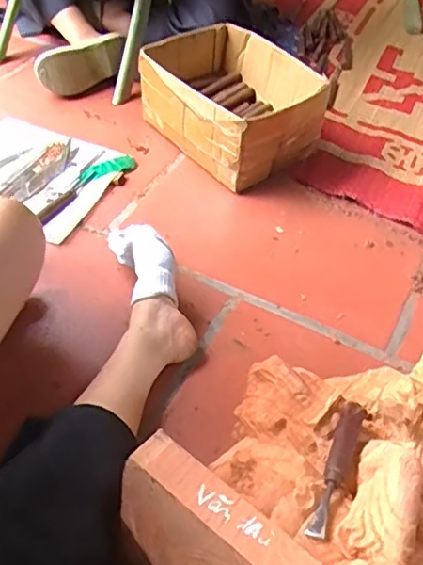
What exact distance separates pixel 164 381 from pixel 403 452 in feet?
1.152

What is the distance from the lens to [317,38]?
1.485 meters

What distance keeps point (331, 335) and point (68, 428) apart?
420mm

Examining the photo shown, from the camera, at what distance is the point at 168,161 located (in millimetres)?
1151

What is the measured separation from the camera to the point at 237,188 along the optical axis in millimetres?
1068

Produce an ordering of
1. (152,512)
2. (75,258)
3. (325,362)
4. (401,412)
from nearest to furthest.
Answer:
1. (152,512)
2. (401,412)
3. (325,362)
4. (75,258)

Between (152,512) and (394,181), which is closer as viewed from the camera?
(152,512)

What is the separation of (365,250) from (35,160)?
0.661 metres

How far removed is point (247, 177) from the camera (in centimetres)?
106.4

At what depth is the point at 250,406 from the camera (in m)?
0.635

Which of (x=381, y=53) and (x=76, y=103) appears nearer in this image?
(x=76, y=103)

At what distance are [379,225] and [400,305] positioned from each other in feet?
0.607

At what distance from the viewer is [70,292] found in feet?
3.051

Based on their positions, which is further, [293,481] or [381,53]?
[381,53]

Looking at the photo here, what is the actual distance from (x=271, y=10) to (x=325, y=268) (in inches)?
34.13

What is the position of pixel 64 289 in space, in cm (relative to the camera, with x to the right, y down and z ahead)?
(-24.2, 1.2, 93.1)

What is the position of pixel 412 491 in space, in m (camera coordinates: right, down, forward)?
(0.183, 0.190, 0.528)

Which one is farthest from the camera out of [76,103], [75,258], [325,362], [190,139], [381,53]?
[381,53]

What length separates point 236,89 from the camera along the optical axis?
4.029 feet

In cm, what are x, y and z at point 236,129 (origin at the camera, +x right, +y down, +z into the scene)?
(4.2, -25.9, 97.4)

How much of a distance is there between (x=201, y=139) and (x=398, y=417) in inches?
24.80

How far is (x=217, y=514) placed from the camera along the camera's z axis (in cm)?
46.7

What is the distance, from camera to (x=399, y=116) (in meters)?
1.281
